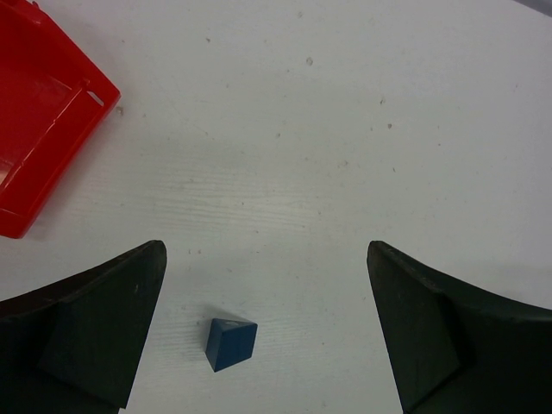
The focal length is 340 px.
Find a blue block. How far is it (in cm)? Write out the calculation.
Location: (230, 341)
Edges: (225, 367), (235, 320)
Apparent size = √((235 − 225)² + (367 − 320)²) = 48 px
Actual size ≈ 3.5 cm
Distance = focal length × actual size ÷ apparent size = 340 × 3.5 ÷ 48 = 24.8 cm
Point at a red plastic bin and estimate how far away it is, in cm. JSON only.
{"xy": [43, 108], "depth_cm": 23.9}
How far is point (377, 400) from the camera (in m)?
0.341
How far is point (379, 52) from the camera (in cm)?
35.7
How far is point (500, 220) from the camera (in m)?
0.422
